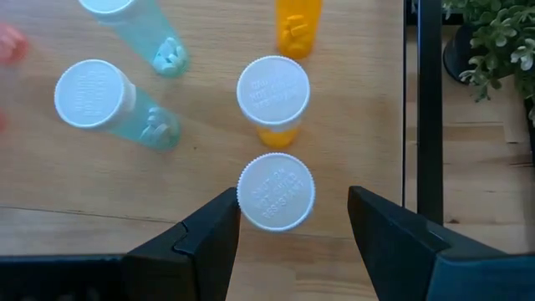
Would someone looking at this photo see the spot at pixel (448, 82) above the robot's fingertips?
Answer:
Yes.
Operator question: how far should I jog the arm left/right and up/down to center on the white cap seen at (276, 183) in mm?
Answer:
Go 9 mm to the left and 14 mm up.
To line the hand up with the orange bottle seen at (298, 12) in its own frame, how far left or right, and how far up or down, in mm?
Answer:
The sideways and vertical offset from the gripper's axis to the orange bottle seen at (298, 12) is 1 mm to the right and 72 mm up.
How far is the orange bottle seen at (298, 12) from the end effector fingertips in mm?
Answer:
86 mm, roughly.
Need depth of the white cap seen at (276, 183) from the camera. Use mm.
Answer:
The depth is 89 mm.
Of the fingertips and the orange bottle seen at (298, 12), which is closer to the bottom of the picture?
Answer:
The fingertips are closer to the bottom edge than the orange bottle seen at (298, 12).
